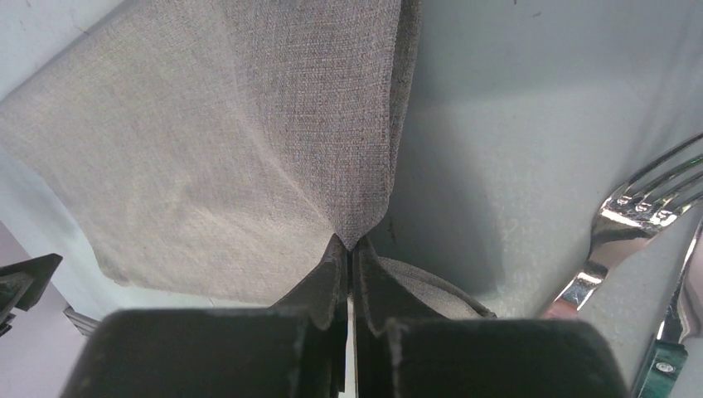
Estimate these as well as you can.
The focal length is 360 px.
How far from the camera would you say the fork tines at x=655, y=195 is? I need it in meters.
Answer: The fork tines at x=655, y=195 sits about 0.138 m away.
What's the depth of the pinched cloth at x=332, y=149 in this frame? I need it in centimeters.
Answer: Looks like 14.2 cm.
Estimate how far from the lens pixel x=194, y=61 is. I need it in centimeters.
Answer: I'd estimate 21.7 cm.
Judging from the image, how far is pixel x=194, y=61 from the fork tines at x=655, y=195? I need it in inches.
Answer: Around 9.6 in.
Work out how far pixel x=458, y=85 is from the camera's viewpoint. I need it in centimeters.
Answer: I'd estimate 15.3 cm.
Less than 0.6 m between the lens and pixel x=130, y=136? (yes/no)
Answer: Yes.
